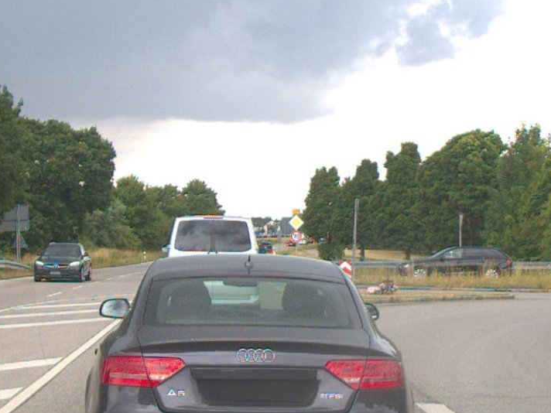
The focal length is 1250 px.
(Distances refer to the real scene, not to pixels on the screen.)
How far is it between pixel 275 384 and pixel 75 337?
13869 mm

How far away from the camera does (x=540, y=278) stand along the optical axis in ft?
148

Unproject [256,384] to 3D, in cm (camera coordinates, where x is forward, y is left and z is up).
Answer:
(605, 9, -82)

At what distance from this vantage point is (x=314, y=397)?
6.12 m

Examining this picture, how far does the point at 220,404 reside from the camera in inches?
236

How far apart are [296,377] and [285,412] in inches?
7.6

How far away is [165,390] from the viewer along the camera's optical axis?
19.9ft

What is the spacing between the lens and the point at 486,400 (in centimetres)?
1210

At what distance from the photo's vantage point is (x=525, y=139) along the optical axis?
256ft

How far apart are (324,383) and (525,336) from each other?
15.8m

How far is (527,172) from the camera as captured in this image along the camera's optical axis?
3058 inches

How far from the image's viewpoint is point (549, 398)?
40.4 feet

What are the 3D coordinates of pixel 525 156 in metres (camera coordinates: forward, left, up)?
(77.48, -15.37, 2.95)

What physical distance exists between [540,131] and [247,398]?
243ft

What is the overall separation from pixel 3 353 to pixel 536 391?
7364 mm

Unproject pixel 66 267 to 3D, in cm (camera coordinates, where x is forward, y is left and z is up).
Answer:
(4765, 797, -225)

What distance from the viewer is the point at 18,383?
13.2 m
